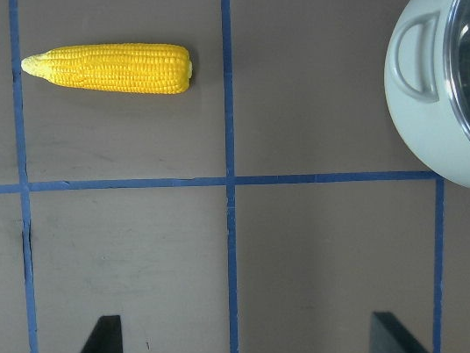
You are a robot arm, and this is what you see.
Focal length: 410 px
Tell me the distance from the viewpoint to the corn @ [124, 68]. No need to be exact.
approx. 42 centimetres
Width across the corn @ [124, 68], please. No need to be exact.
approx. 5 centimetres
